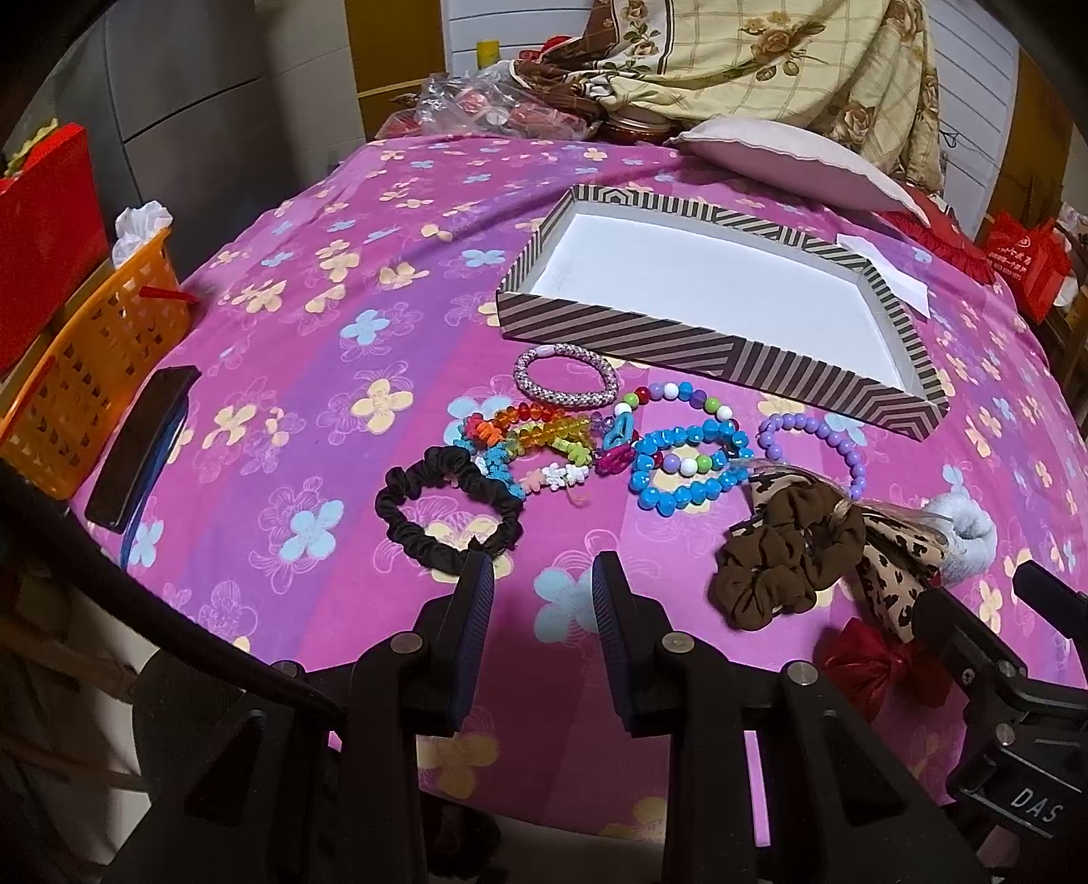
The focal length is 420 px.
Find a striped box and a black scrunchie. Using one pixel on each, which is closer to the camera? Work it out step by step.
Striped box: at (527, 317), depth ≈ 25.3 cm
Black scrunchie: at (440, 464), depth ≈ 19.6 cm
Comparison: 19.6 < 25.3
Closer to the camera: black scrunchie
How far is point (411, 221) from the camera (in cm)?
41.1
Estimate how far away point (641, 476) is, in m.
0.20
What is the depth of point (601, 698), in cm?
15.1
